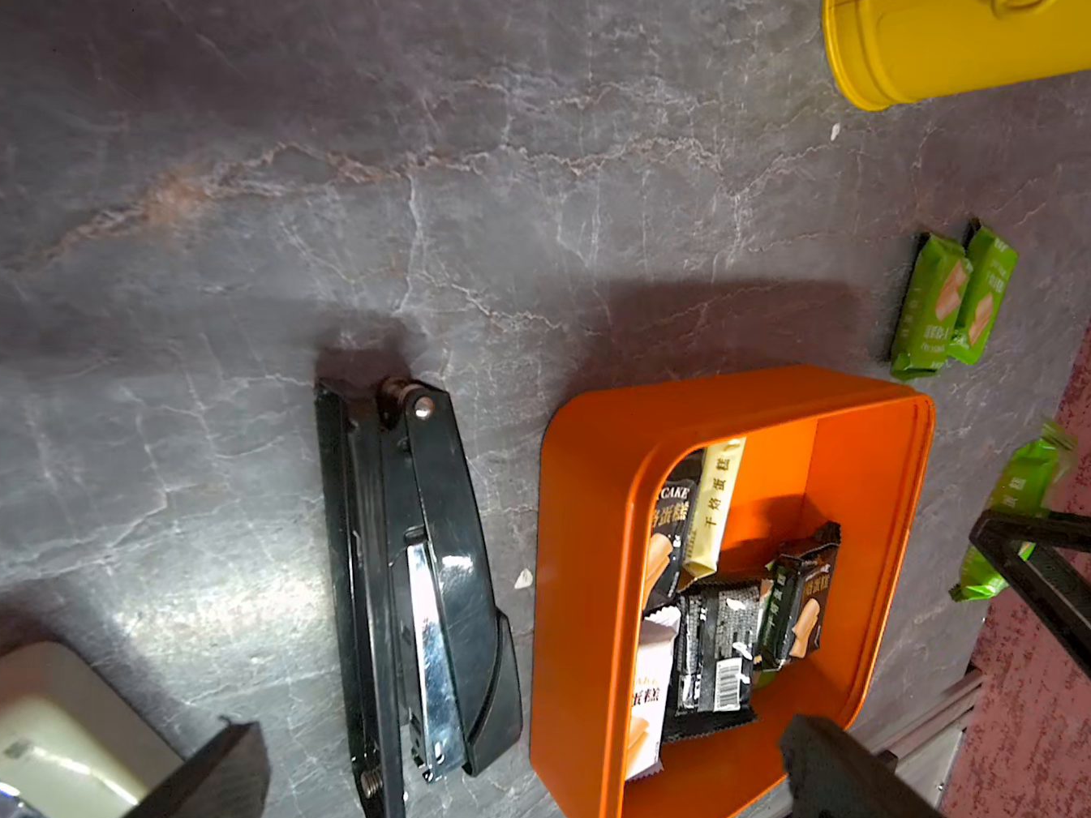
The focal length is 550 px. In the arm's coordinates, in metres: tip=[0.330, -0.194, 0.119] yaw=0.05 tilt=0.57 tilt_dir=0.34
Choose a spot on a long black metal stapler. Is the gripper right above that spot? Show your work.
Long black metal stapler: at (427, 658)
Going straight down, the gripper lands at: (389, 554)
Error right in the image ≈ 0.013 m
Error up in the image ≈ -0.046 m
Image right, in the arm's axes = (cos(yaw), sin(yaw)) = (cos(0.05), sin(0.05)) = (0.999, 0.050)
Image up, in the arm's axes = (-sin(yaw), cos(yaw)) = (-0.050, 0.999)
Move = error right × image right + error up × image up = 0.013 × (0.999, 0.050) + (-0.046) × (-0.050, 0.999) = (0.015, -0.045) m
Goal = tip + move = (0.330, -0.194) + (0.015, -0.045) = (0.345, -0.239) m
Distance to move = √(0.015² + (-0.045)²) = 0.047 m
Lined up (within 0.02 m)? 0.047 ≥ 0.02, so no
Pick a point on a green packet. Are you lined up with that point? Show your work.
Green packet: at (1044, 463)
Going straight down, the gripper lands at: (389, 554)
Error right in the image ≈ 0.278 m
Error up in the image ≈ -0.010 m (measured in the arm's xy plane; from this camera angle, the point appears above the landing spot)
Image right, in the arm's axes = (cos(yaw), sin(yaw)) = (cos(0.05), sin(0.05)) = (0.999, 0.050)
Image up, in the arm's axes = (-sin(yaw), cos(yaw)) = (-0.050, 0.999)
Move = error right × image right + error up × image up = 0.278 × (0.999, 0.050) + (-0.010) × (-0.050, 0.999) = (0.278, 0.004) m
Goal = tip + move = (0.330, -0.194) + (0.278, 0.004) = (0.608, -0.190) m
Distance to move = √(0.278² + 0.004²) = 0.278 m
Lined up (within 0.02 m)? 0.278 ≥ 0.02, so no
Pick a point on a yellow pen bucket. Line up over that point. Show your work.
Yellow pen bucket: at (935, 23)
Going straight down, the gripper lands at: (389, 554)
Error right in the image ≈ 0.217 m
Error up in the image ≈ 0.151 m
Image right, in the arm's axes = (cos(yaw), sin(yaw)) = (cos(0.05), sin(0.05)) = (0.999, 0.050)
Image up, in the arm's axes = (-sin(yaw), cos(yaw)) = (-0.050, 0.999)
Move = error right × image right + error up × image up = 0.217 × (0.999, 0.050) + 0.151 × (-0.050, 0.999) = (0.209, 0.162) m
Goal = tip + move = (0.330, -0.194) + (0.209, 0.162) = (0.539, -0.032) m
Distance to move = √(0.209² + 0.162²) = 0.264 m
Lined up before the move (within 0.02 m)? 0.264 ≥ 0.02, so no
